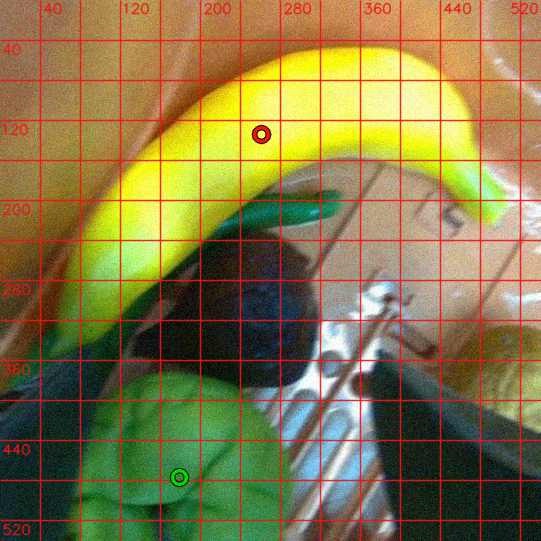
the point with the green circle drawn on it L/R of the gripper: Left
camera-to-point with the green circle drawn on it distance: 14.0 cm
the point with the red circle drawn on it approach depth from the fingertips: 6.8 cm
